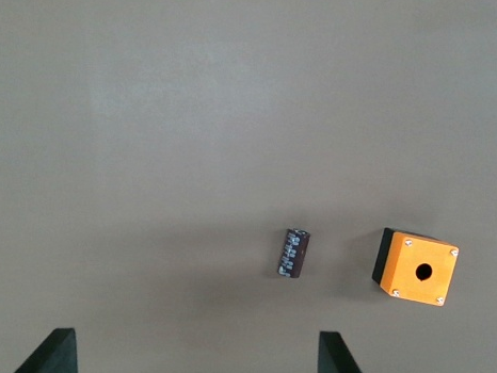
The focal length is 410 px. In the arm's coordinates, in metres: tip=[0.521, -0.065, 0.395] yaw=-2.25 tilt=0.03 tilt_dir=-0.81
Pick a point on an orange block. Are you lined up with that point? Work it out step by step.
Orange block: pixel (414, 264)
Going straight down, the gripper lands at: (216, 211)
Gap right in the image ≈ 0.243 m
Gap up in the image ≈ -0.061 m
Image right, in the arm's axes = (cos(yaw), sin(yaw)) = (cos(-2.25), sin(-2.25)) = (-0.628, -0.778)
Image up, in the arm's axes = (-sin(yaw), cos(yaw)) = (0.778, -0.628)
Move = gap right × image right + gap up × image up = 0.243 × (-0.628, -0.778) + (-0.061) × (0.778, -0.628) = (-0.200, -0.151) m
Target = tip + move = (0.521, -0.065) + (-0.200, -0.151) = (0.321, -0.216) m
Length of the move = √((-0.200)² + (-0.151)²) = 0.251 m
Lined up (within 0.02 m)? 0.251 ≥ 0.02, so no
